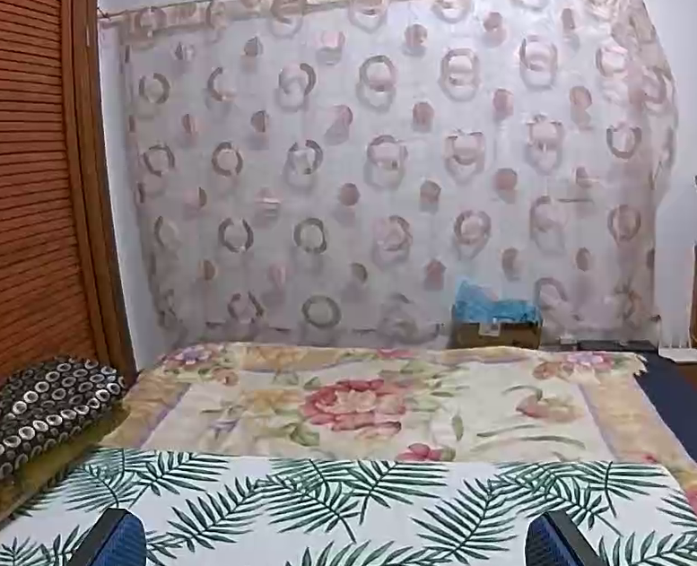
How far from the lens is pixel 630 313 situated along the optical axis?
82.91 inches

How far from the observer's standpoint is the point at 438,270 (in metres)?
2.212

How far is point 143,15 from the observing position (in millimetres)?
2164

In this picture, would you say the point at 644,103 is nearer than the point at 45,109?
No

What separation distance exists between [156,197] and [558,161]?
1.629 m

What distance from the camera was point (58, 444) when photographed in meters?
0.477

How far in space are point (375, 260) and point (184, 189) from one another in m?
0.844

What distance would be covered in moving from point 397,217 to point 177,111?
3.311 feet

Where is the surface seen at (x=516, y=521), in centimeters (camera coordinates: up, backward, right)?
(-18.4, -40.8, 13.4)

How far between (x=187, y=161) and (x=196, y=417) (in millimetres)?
1372

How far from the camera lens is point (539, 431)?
106.7 cm

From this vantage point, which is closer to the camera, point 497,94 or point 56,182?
point 56,182

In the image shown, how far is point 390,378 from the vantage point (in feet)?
4.671

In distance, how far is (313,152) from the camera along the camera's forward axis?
220.2cm

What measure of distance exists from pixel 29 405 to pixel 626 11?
233.4 centimetres

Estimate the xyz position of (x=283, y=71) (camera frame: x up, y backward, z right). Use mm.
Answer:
(847, -2154, -254)

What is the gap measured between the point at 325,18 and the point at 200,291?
4.065 feet

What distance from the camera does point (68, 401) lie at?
0.523 m

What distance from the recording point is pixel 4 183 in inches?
42.19

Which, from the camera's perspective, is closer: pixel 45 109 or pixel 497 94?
pixel 45 109

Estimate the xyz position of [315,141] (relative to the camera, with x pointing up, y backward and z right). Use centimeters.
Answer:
(55.8, -219.2, -12.8)
